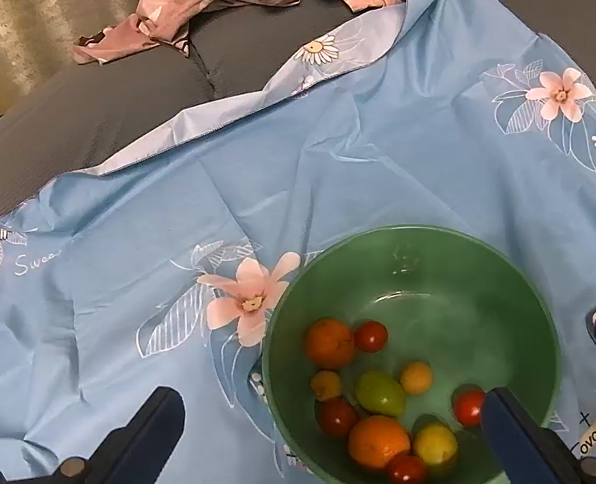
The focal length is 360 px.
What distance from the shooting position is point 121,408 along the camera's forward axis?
29.5 centimetres

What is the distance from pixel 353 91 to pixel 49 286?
50.8 centimetres

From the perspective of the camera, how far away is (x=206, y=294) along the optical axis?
324 mm

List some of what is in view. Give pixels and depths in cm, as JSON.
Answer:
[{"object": "blue cloth", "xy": [336, 171], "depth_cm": 43.9}]

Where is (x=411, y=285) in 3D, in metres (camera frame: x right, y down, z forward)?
(0.100, 0.037, 0.302)

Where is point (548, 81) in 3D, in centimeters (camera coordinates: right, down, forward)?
(39.3, -28.2, 43.6)

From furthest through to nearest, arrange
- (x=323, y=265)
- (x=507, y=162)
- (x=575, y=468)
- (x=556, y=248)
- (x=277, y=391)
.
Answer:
(x=507, y=162) > (x=556, y=248) > (x=323, y=265) > (x=277, y=391) > (x=575, y=468)

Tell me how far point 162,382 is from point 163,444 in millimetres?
248

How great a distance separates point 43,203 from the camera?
1.357ft

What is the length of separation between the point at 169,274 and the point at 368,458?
0.284m

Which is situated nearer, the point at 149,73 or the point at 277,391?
the point at 277,391

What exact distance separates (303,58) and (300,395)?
46.4 centimetres

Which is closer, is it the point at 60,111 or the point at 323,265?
the point at 323,265

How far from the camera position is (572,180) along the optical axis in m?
0.380

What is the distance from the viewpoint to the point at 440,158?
17.31 inches

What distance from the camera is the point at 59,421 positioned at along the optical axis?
277mm

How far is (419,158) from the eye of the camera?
443mm

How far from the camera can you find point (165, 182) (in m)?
0.497
